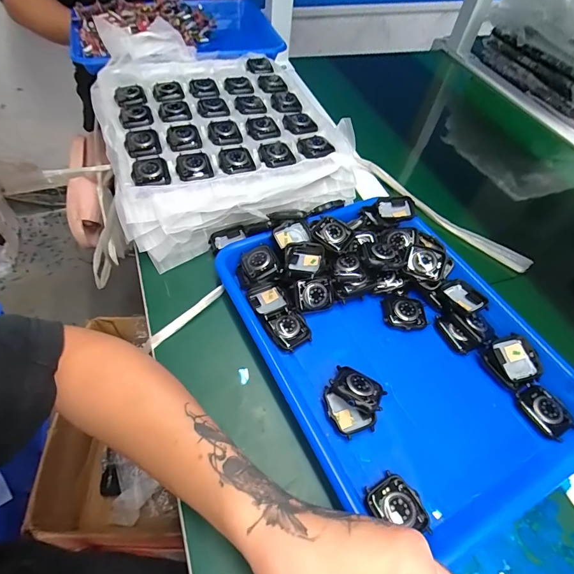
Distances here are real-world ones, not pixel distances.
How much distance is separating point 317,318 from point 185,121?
29.3 centimetres

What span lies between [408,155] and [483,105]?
0.216 m

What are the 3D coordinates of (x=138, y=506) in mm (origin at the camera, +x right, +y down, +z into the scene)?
(-356, 526, 819)

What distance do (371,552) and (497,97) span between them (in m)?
0.920

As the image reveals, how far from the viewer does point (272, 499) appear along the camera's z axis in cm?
19.7

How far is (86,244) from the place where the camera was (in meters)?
0.826

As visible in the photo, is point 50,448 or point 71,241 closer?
point 50,448

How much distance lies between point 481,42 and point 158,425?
1.004 metres

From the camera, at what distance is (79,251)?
133.6 centimetres

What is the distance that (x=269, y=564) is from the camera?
6.79 inches

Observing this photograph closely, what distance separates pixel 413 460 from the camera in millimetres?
299

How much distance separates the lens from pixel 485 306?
14.50 inches

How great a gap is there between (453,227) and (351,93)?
0.646 meters

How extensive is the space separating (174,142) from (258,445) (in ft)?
1.150

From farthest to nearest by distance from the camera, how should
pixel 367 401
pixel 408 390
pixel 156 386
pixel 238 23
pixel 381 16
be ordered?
pixel 381 16 > pixel 238 23 > pixel 408 390 > pixel 367 401 > pixel 156 386

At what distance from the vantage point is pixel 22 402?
251 mm

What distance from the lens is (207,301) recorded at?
0.363 m

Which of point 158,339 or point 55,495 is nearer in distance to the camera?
point 158,339

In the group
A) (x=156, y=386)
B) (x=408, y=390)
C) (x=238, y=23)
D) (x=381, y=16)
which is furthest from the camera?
(x=381, y=16)

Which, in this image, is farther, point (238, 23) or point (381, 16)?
point (381, 16)

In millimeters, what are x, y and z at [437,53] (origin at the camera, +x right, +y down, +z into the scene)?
(349, -537, 860)

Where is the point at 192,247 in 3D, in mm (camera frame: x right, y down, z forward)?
(-108, -44, 409)

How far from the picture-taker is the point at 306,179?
423 mm
